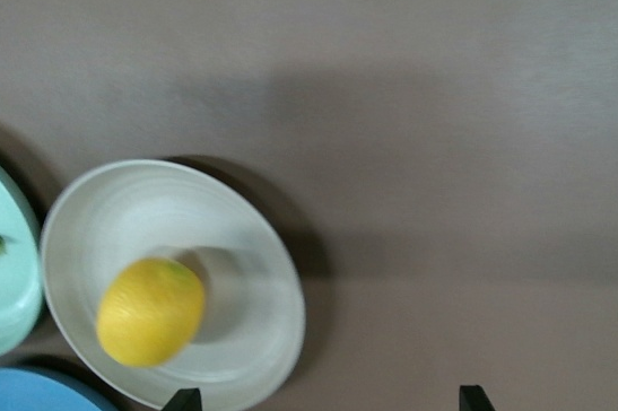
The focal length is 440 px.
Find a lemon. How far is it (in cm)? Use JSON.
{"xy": [151, 312], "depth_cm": 26.8}
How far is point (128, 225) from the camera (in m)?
0.310
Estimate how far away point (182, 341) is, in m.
0.280
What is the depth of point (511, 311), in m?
0.288
